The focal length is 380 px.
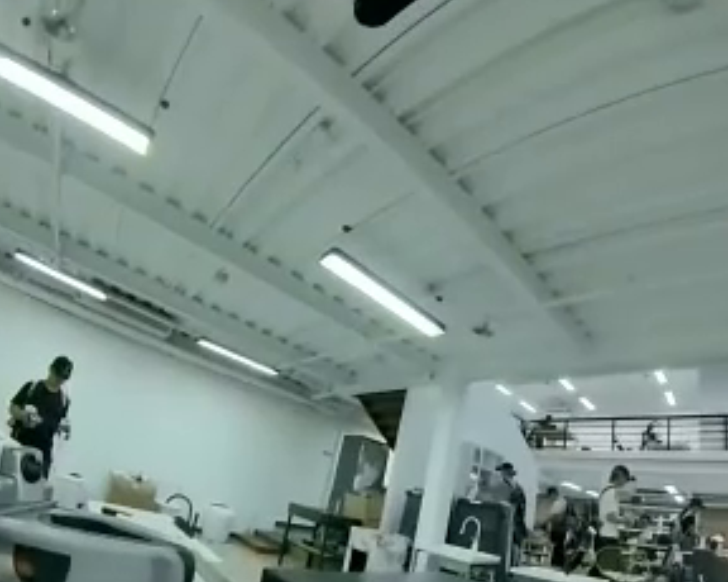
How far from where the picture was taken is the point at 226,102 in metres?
2.310

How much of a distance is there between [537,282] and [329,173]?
1658 millimetres

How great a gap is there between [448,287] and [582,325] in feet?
4.222

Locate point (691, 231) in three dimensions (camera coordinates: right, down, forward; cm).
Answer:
(195.5, -50.4, 189.8)

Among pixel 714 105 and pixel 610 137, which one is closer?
pixel 714 105

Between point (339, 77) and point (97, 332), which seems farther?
point (97, 332)

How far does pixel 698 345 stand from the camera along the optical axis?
2522 mm

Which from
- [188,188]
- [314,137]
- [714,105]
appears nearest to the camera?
[714,105]

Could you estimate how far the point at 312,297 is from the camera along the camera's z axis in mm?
4054

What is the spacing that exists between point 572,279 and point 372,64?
200.0cm

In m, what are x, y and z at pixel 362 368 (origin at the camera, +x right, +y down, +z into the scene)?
(-0.033, 0.973, 4.897)

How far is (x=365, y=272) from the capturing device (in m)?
2.858

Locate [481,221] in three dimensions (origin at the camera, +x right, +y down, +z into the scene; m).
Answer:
(0.723, -0.462, 2.411)

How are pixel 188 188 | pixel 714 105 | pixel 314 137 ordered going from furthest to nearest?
pixel 188 188 > pixel 314 137 > pixel 714 105

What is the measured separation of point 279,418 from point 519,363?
11.201ft

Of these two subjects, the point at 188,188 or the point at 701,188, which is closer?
the point at 701,188

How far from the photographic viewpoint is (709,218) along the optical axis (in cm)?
177.0

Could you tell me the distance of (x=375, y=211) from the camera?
2.797 meters

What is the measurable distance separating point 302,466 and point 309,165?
4.038 metres

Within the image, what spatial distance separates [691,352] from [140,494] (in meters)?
6.671

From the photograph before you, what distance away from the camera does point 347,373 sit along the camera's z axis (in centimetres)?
503.1

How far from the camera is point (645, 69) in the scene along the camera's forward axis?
1.378m

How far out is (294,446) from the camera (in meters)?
5.102
